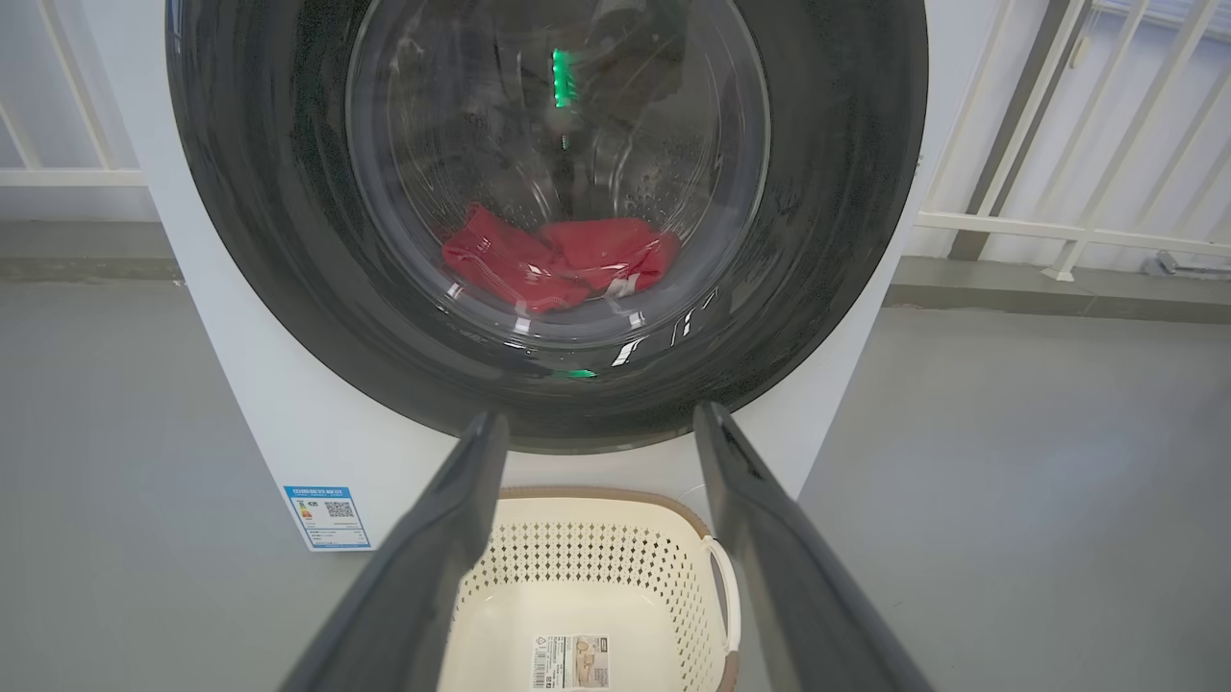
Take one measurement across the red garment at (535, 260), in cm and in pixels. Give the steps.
Actual span ≈ 20.4 cm
Edge pixels: (443, 252), (664, 272)
Span in the image = √((664 − 443)² + (272 − 252)²) = 222 px
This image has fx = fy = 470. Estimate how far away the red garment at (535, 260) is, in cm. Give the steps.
Distance = focal length × actual span ÷ span in the image = 470 × 20.4 ÷ 222 = 43.2 cm
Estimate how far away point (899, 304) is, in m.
1.239
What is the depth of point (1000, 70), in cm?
105.9
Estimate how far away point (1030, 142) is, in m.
1.141
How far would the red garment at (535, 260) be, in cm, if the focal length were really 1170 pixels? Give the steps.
Distance = focal length × actual span ÷ span in the image = 1170 × 20.4 ÷ 222 = 107.5 cm
